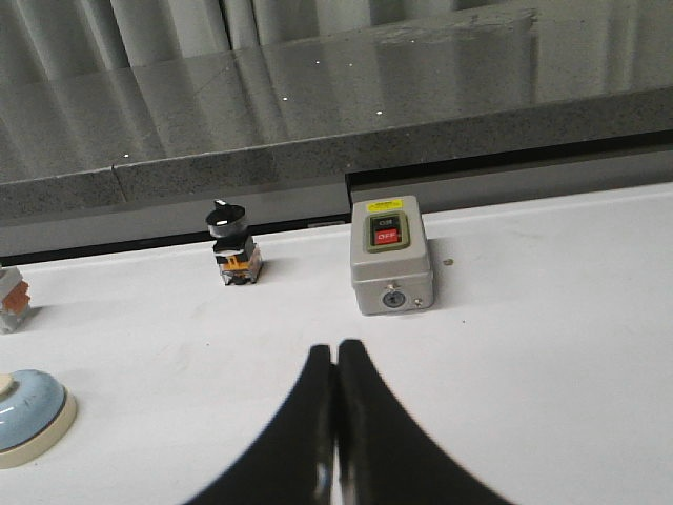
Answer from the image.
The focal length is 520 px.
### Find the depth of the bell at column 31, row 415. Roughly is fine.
The bell at column 31, row 415 sits about 33 centimeters away.

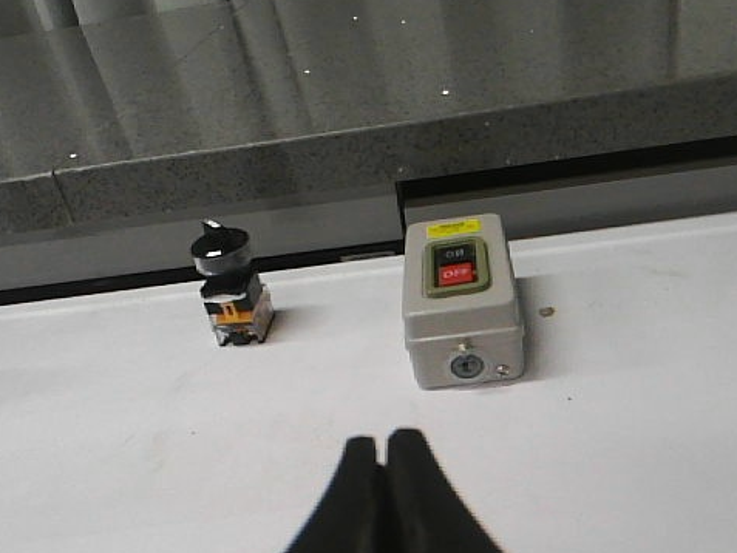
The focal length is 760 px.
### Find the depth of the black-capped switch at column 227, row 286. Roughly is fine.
The black-capped switch at column 227, row 286 sits about 44 centimeters away.

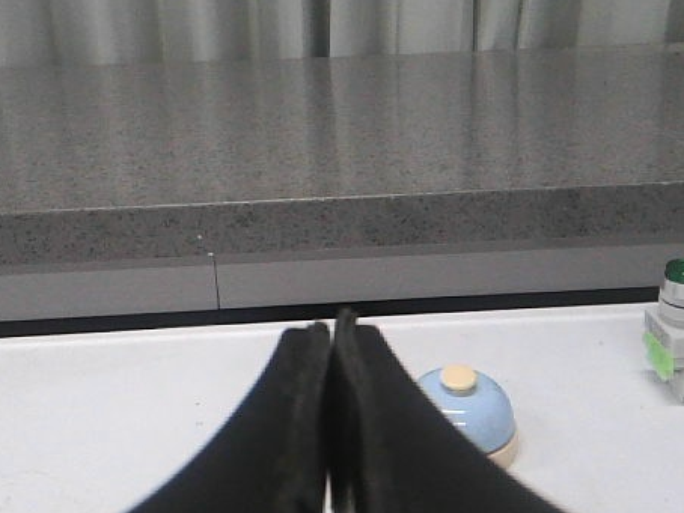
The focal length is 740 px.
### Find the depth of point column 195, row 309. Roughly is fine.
Point column 195, row 309 sits about 55 centimeters away.

